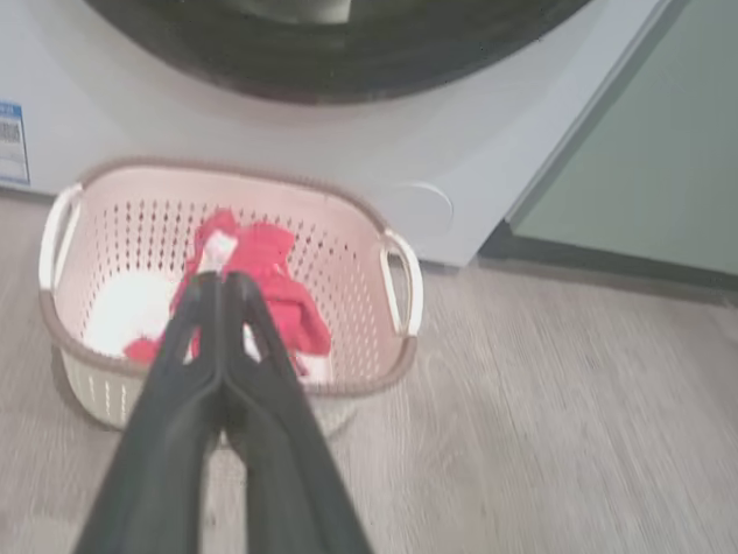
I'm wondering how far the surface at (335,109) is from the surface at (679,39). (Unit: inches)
12.1
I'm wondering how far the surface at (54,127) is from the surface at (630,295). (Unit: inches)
31.2
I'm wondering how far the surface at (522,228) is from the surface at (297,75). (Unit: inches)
14.4
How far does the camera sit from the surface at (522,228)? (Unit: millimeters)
734
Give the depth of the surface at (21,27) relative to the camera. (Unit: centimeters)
45.1
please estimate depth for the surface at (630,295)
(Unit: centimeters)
89.8
